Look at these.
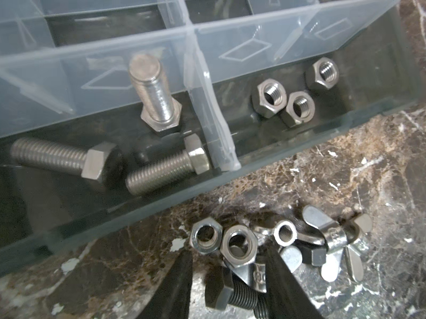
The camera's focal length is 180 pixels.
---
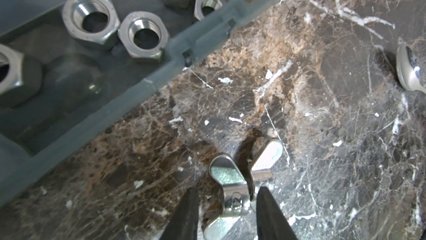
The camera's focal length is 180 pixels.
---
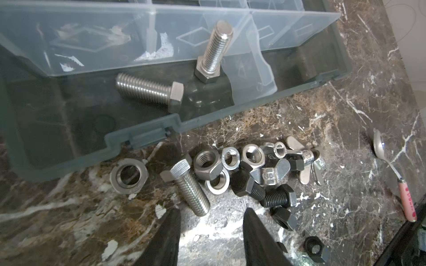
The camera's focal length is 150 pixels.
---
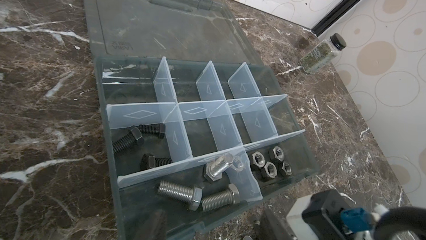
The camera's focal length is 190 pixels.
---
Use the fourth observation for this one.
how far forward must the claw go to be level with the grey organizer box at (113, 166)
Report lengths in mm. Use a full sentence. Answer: Ignoring sideways offset, the grey organizer box at (113, 166) is ahead of the fingertips along the gripper's axis by 75 millimetres.
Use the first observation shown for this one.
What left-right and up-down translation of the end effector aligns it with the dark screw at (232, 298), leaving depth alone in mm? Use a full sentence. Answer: For the TCP to aim directly at the dark screw at (232, 298), the required in-plane correction is 3 millimetres to the right and 39 millimetres down.
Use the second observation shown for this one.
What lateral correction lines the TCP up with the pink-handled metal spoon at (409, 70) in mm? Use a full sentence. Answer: The left/right displacement of the pink-handled metal spoon at (409, 70) relative to the tool tip is 180 millimetres to the right.
